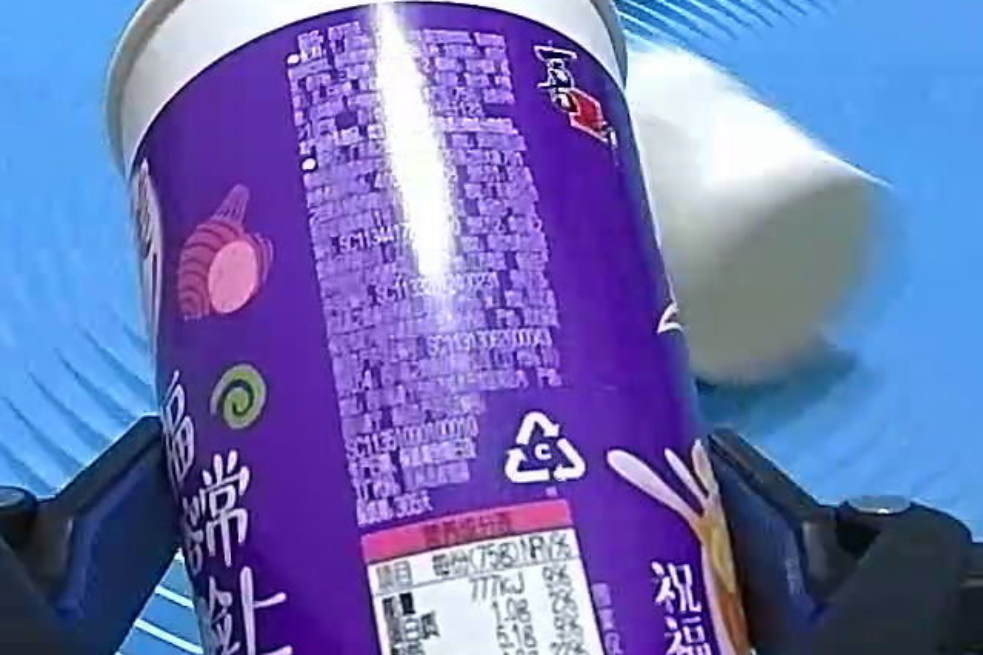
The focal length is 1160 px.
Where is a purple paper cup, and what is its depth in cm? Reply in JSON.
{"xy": [429, 426], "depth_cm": 10.5}
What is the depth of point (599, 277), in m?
0.116
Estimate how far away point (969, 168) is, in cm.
34.5
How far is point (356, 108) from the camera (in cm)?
11.9
